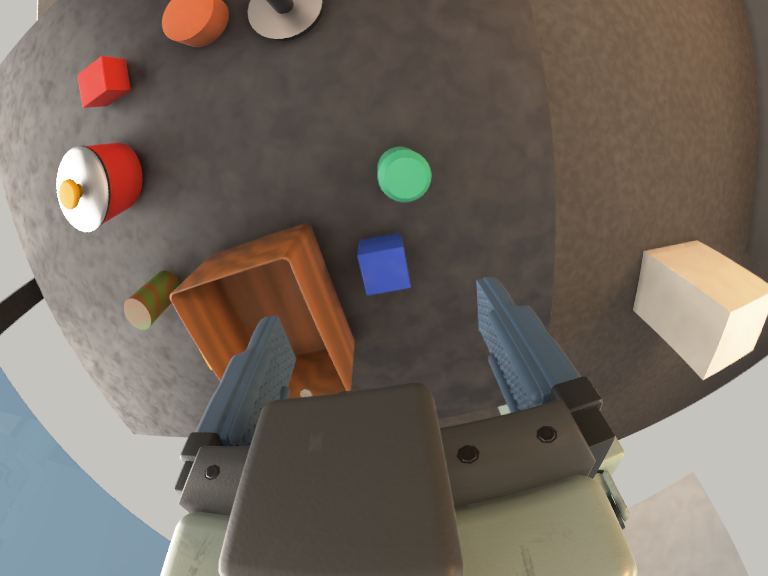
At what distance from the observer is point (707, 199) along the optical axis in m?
1.167

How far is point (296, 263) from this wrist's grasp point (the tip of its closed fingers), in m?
0.224

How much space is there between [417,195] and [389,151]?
0.072 m

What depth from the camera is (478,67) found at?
0.357 meters

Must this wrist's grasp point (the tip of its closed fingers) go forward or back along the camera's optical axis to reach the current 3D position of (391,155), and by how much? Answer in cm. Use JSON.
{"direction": "forward", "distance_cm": 18.3}

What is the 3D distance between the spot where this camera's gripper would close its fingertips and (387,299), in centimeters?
35.7

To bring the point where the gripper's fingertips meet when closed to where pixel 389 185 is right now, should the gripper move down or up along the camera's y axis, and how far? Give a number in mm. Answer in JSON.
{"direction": "up", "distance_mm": 127}

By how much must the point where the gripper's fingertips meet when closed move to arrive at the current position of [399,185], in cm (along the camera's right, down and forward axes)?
(1.9, -12.7, 18.7)

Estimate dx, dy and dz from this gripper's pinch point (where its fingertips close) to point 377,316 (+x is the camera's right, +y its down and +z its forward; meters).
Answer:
(-0.009, 0.029, 0.371)

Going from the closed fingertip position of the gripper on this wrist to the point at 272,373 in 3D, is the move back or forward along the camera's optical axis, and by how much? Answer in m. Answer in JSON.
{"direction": "back", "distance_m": 0.025}

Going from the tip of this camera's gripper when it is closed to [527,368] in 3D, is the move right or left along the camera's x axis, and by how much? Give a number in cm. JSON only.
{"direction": "right", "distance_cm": 4.6}

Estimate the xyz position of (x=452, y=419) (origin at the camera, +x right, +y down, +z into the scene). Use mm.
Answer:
(397, 762, 1777)

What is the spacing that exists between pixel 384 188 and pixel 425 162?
5.4cm

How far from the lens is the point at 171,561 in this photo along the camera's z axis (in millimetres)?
41

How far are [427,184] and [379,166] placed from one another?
0.058 meters

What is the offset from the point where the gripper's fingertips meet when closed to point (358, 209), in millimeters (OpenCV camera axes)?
(-34, -125, 290)

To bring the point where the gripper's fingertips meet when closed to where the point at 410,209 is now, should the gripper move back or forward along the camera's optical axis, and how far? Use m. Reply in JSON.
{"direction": "forward", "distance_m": 0.292}

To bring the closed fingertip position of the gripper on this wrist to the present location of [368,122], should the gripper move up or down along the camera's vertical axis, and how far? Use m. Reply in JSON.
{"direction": "up", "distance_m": 0.232}

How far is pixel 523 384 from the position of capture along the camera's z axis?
3.55 inches

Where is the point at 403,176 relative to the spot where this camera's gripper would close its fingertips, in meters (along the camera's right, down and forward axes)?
(0.023, -0.136, 0.182)
